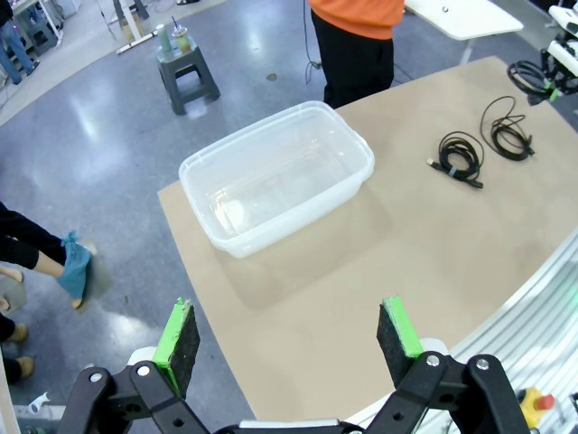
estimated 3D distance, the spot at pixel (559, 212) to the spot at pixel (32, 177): 297.8 centimetres.
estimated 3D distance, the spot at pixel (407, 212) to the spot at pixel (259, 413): 48.1 centimetres.
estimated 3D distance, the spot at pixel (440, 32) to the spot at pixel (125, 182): 286.9 centimetres.
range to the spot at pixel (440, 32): 240.8 centimetres.
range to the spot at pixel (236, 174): 67.8 centimetres.
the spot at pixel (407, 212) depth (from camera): 64.8 centimetres.
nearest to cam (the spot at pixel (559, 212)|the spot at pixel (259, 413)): The spot at pixel (259, 413).
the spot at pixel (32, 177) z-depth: 195.2 centimetres.
